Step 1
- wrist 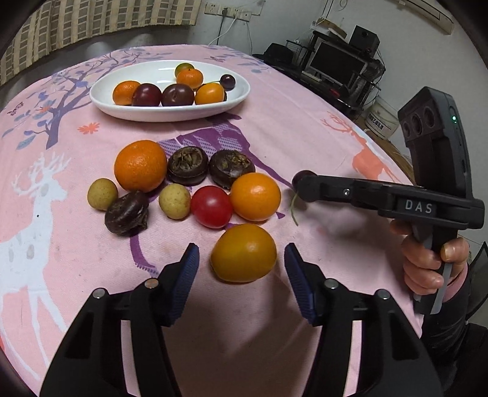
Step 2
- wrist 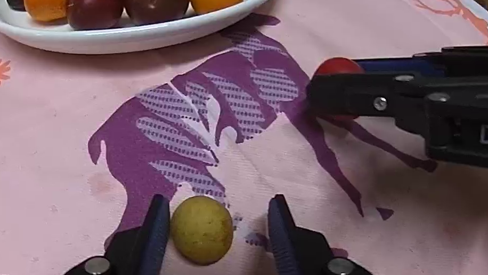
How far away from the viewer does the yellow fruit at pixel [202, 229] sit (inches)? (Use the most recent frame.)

4.5 inches

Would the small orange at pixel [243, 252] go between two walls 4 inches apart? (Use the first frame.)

Yes

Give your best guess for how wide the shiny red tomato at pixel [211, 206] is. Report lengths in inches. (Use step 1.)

1.2 inches

